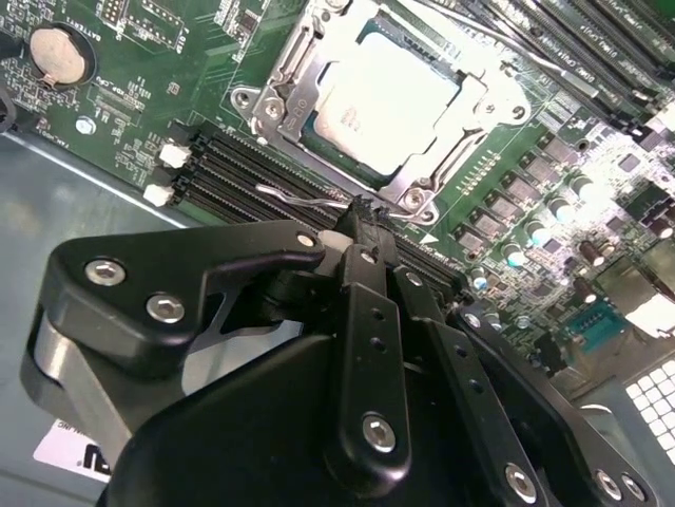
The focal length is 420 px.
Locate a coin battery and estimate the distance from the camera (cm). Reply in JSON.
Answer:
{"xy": [55, 52], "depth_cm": 15.5}

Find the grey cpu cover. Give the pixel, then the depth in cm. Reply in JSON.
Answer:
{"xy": [296, 100], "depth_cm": 16.0}

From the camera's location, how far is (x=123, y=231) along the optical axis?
0.574ft

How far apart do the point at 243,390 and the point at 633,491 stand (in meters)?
0.076

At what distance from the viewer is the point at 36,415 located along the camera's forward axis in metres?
0.109

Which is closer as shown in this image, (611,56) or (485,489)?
(485,489)

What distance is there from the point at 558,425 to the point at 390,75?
12.2 cm

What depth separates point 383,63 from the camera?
0.150m

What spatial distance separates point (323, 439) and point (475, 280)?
0.153 meters

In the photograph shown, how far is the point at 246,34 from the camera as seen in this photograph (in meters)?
0.154

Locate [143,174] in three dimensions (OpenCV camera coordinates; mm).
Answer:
(-86, -35, 188)

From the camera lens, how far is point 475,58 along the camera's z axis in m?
0.153

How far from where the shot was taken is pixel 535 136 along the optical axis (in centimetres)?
16.8

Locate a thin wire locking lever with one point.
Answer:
[297,200]

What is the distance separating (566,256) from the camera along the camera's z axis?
198 mm

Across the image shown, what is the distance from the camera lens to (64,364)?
0.070 m

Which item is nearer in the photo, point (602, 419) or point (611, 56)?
point (611, 56)

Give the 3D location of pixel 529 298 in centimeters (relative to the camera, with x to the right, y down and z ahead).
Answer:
(10.0, 2.4, 21.4)

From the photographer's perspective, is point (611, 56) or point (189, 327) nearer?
point (189, 327)

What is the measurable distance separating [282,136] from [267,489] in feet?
0.461
